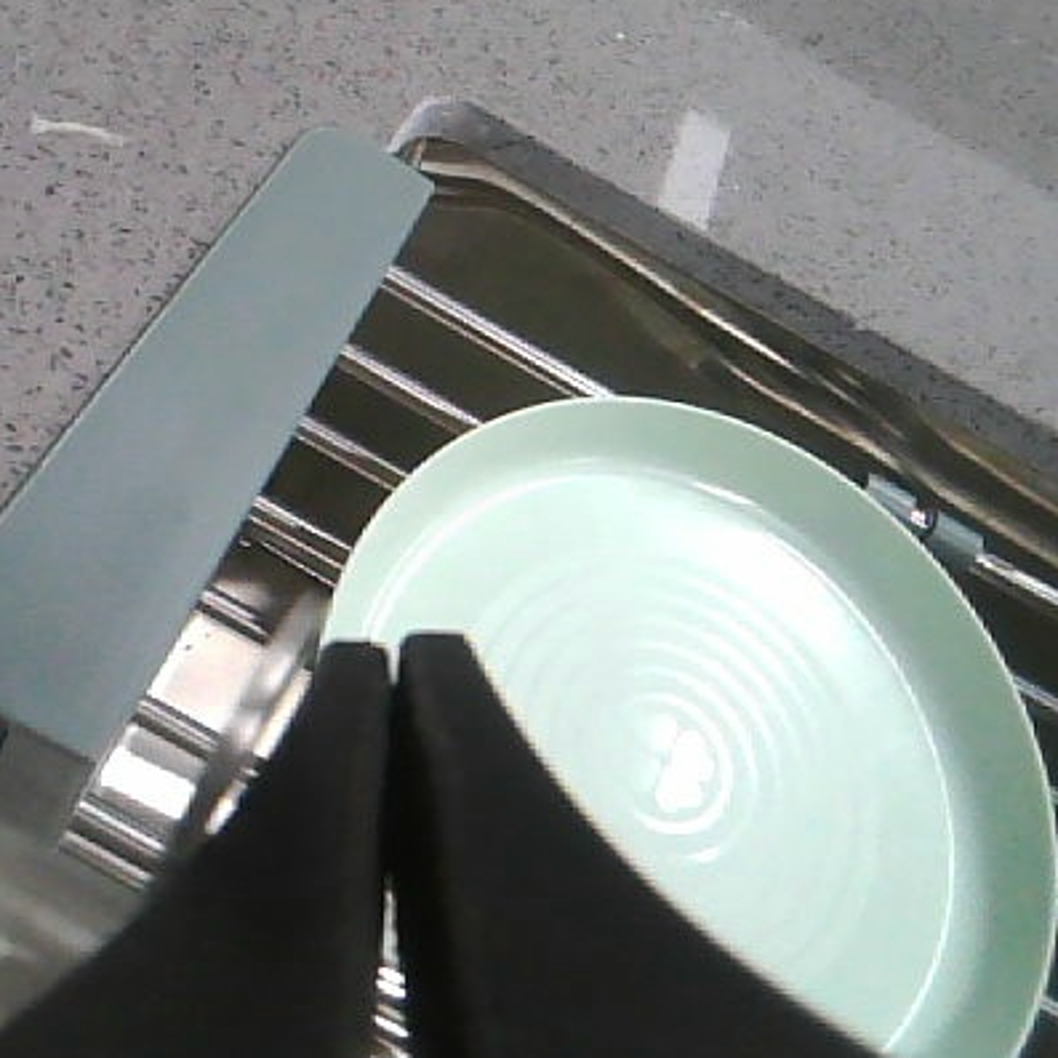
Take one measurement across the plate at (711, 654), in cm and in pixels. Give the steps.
Real size ≈ 18.2 cm
Edges: (446, 450), (1054, 919)
Size in the image = √((1054 - 446)² + (919 - 450)²) = 768 px
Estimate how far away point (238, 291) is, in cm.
31.0
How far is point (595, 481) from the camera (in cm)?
37.0
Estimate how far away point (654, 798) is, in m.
0.33
